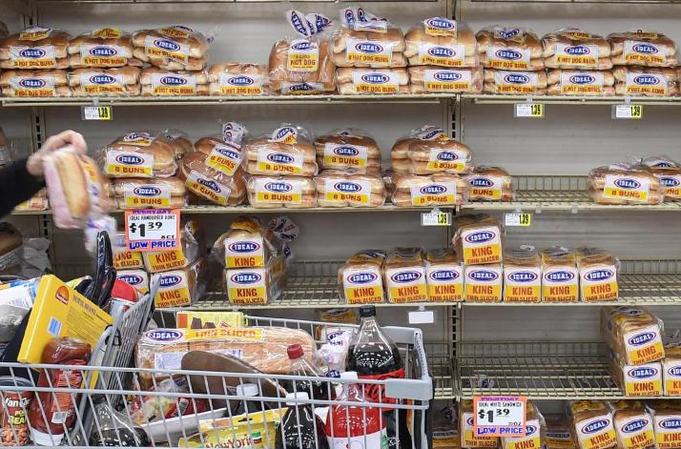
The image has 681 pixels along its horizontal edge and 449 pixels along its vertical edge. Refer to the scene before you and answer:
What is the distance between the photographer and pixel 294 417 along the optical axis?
162 centimetres

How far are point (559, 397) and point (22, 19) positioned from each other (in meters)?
2.47

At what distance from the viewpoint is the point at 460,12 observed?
130 inches

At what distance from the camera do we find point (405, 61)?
116 inches

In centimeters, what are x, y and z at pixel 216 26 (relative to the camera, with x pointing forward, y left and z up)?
(328, 49, 78)

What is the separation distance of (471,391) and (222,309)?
940 millimetres

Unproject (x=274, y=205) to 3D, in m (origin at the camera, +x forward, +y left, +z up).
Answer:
(2.90, 0.23, 0.07)

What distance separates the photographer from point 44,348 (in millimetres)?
1472

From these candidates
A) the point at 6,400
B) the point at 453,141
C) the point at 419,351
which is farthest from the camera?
the point at 453,141

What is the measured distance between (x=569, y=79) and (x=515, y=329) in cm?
105

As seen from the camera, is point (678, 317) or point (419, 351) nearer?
point (419, 351)

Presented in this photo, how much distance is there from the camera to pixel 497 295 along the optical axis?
9.87 feet

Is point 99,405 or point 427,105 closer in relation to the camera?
point 99,405

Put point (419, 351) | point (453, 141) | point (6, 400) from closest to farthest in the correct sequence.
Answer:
point (6, 400)
point (419, 351)
point (453, 141)

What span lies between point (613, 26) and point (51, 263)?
2.38 m

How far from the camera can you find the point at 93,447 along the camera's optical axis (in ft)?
4.69

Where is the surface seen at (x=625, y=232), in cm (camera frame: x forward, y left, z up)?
(349, -113, -3)

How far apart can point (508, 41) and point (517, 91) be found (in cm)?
18

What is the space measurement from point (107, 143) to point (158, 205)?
1.81ft

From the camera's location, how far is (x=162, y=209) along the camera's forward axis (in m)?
2.85

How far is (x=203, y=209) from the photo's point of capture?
288 cm

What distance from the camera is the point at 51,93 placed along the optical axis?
2873 millimetres
